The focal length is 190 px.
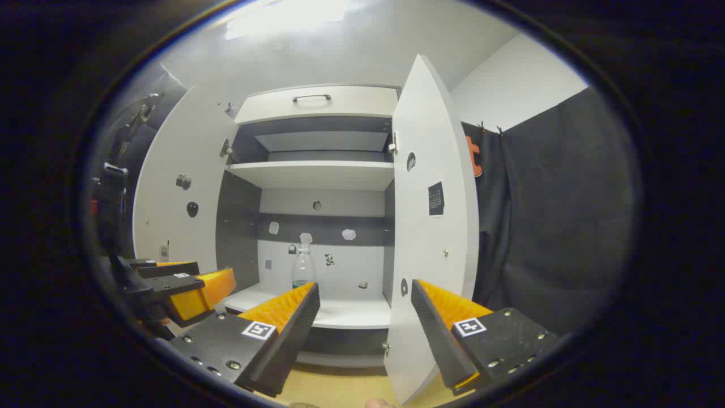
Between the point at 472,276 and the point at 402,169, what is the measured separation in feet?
0.95

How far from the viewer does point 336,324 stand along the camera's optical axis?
37.4cm

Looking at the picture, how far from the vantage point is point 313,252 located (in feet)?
2.24

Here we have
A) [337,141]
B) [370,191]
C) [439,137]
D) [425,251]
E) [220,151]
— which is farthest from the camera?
[370,191]

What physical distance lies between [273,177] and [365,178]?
283 millimetres

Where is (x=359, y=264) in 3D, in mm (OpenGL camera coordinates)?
(-15, -273, -742)

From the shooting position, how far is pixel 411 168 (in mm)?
310

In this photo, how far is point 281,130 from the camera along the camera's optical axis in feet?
1.52

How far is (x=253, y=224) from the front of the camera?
22.48 inches

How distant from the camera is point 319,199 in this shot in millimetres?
712

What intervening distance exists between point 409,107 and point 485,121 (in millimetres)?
1445

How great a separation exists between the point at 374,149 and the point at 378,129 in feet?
0.53

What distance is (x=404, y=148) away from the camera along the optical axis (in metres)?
0.35

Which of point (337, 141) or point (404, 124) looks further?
point (337, 141)

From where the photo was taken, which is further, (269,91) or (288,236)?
(288,236)

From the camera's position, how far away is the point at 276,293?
0.54 metres

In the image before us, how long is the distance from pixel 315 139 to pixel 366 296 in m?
0.70

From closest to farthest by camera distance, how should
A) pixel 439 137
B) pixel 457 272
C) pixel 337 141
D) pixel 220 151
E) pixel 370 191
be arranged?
pixel 457 272 < pixel 439 137 < pixel 220 151 < pixel 337 141 < pixel 370 191

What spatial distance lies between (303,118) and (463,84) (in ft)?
6.64

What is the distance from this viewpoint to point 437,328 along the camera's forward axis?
0.07 metres

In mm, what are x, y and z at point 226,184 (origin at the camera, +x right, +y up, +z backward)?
(-381, 75, -395)

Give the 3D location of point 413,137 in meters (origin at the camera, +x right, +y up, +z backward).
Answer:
(0.089, 0.140, -0.289)

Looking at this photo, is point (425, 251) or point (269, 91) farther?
point (269, 91)
